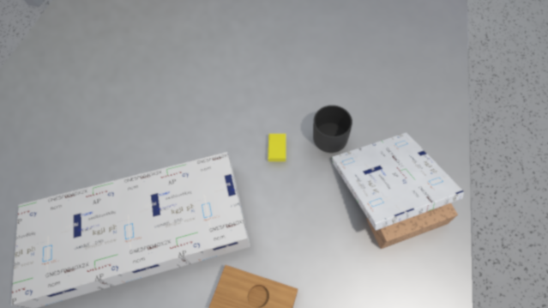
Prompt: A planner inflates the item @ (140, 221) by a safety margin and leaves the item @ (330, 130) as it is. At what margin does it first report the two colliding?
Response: roughly 10.5 centimetres

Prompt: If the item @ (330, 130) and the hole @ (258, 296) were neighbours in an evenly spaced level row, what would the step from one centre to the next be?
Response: roughly 20.6 centimetres

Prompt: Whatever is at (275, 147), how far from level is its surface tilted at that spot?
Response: roughly 0°

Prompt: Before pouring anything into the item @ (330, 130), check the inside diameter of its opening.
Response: roughly 4.2 centimetres

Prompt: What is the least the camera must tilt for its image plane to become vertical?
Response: roughly 62°

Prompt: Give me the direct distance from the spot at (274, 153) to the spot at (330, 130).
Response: roughly 7.9 centimetres

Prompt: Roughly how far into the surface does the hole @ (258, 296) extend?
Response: roughly 0.8 centimetres

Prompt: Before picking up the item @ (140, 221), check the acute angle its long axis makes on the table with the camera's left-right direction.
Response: roughly 15°

